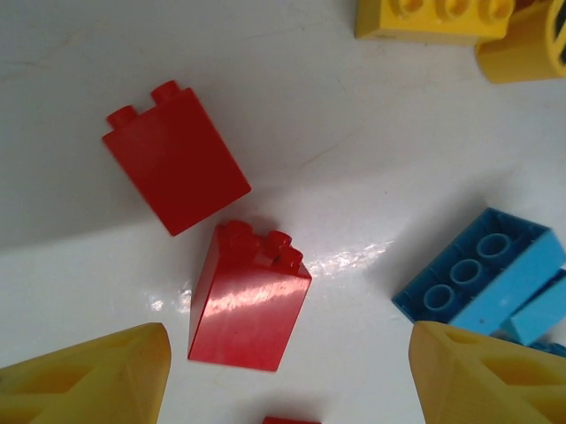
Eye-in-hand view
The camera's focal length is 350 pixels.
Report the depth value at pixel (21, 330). 0.130 metres
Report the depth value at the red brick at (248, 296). 0.112 metres
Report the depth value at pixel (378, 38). 0.125 metres
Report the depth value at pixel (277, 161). 0.133 metres
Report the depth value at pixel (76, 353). 0.075 metres
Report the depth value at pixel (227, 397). 0.158 metres
